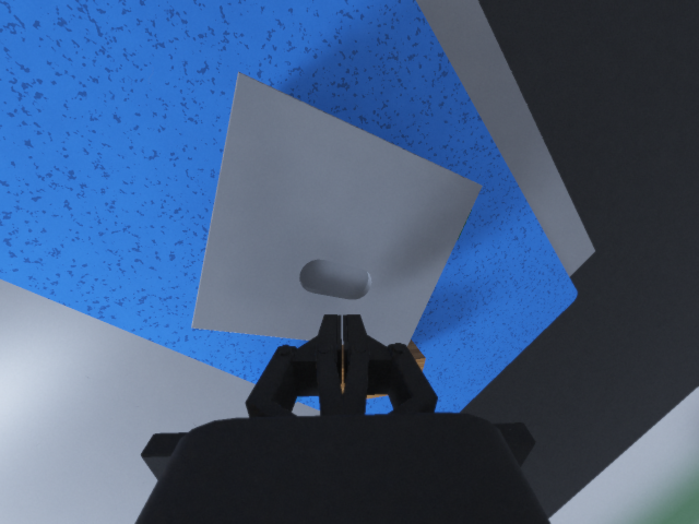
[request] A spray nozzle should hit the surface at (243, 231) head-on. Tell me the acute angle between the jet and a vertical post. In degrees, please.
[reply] 0 deg
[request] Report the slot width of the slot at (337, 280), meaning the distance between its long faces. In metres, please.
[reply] 0.020m
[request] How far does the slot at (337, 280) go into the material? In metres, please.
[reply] 0.005m
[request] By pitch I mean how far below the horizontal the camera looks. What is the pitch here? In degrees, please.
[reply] 64 deg
